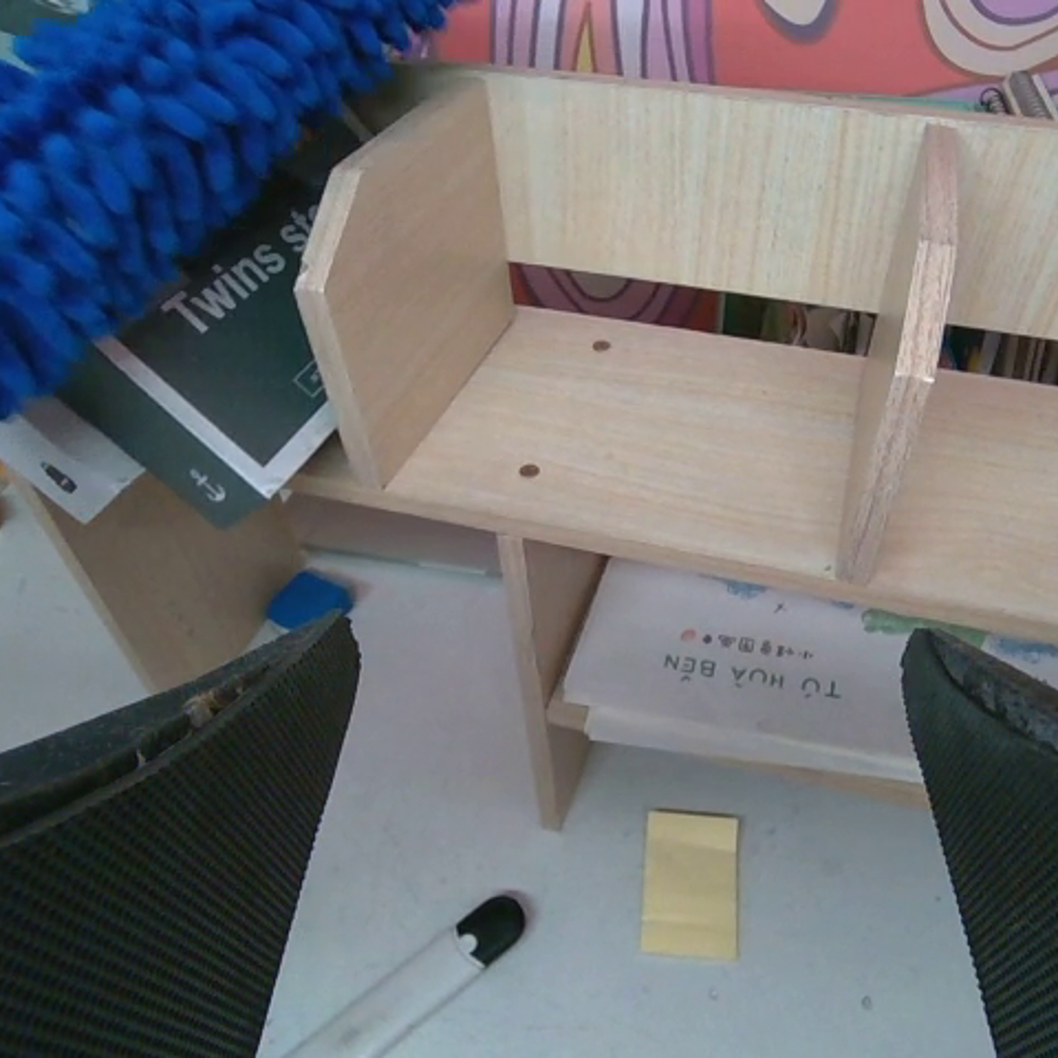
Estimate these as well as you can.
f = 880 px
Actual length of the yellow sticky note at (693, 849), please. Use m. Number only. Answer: 0.075
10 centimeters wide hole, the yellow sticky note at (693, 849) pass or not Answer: Yes.
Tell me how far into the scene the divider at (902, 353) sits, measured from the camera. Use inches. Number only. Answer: 9.7
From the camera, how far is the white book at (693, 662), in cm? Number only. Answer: 42.1
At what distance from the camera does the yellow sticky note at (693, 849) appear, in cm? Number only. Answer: 49.0
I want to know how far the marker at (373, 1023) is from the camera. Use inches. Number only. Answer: 16.6
